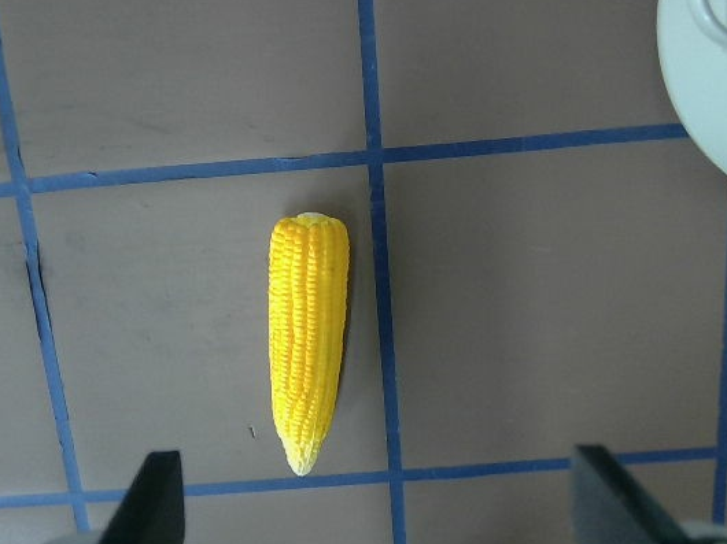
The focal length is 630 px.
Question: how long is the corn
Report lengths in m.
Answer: 0.180 m.

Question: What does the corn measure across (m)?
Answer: 0.047 m.

